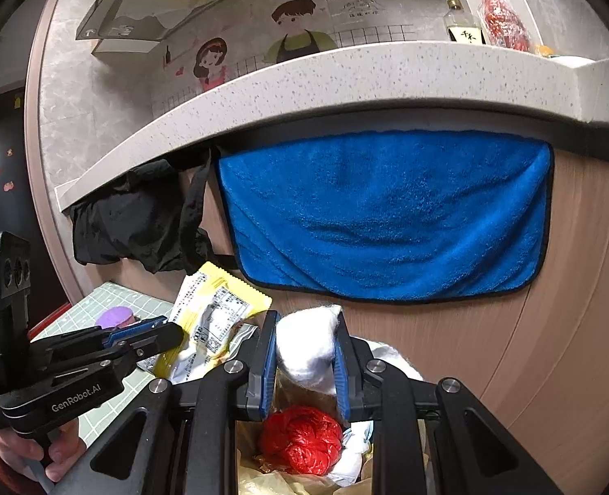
[request] How long would a straight line from the red crumpled bag at [301, 440] to the spot at pixel [440, 371] be?
[reply] 201 mm
[request] Can you tell me whether the spot at pixel [116, 230] or the spot at pixel [173, 112] is closer to the camera?
[reply] The spot at pixel [173, 112]
[request] Tell me: the spot at pixel [422, 390] or the crumpled white tissue at [305, 348], which is nearer the camera?
[reply] The spot at pixel [422, 390]
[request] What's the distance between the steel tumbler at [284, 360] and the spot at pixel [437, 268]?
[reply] No steel tumbler in this image
[request] The spot at pixel [92, 198] to the spot at pixel [348, 65], how far?
[reply] 658 mm
